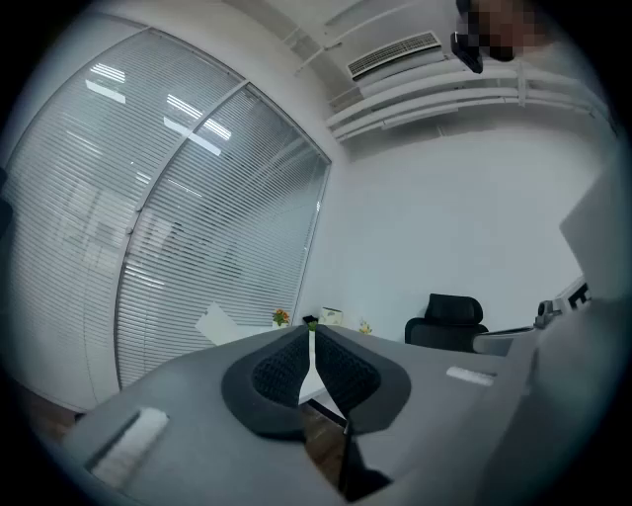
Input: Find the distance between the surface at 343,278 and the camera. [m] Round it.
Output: 1.23
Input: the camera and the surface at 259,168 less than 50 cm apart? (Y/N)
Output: N
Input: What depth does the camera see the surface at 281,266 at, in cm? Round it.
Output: 102
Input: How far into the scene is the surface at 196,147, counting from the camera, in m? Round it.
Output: 0.55
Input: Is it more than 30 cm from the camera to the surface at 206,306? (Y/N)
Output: Y
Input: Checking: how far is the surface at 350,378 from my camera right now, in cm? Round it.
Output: 7
